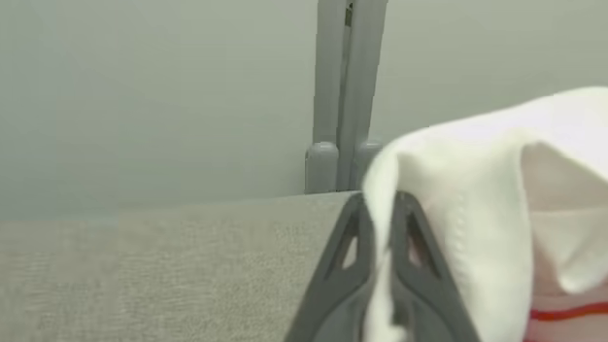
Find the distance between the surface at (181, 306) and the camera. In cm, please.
24.5 centimetres
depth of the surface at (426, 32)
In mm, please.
544 millimetres
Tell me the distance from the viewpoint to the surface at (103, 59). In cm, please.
50.9 centimetres
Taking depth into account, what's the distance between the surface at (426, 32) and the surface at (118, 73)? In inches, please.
13.4 inches
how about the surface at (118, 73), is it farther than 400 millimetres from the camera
yes
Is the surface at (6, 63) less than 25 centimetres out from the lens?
no
